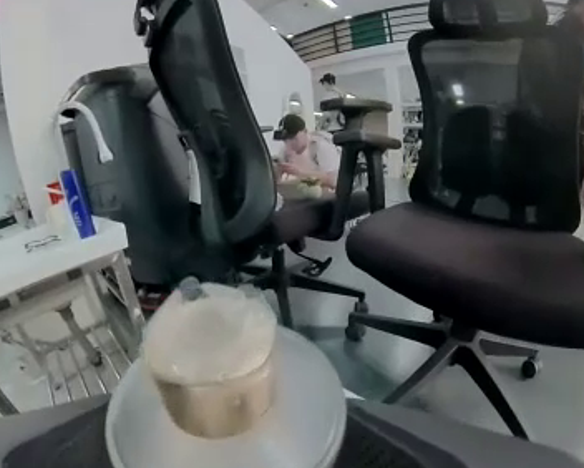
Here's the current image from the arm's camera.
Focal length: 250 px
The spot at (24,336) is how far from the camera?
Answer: 745 millimeters.
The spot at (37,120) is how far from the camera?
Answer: 773 millimeters.
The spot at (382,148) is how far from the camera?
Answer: 597 millimeters.
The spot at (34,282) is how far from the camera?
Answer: 367 millimeters.
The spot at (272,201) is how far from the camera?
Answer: 614 millimeters.
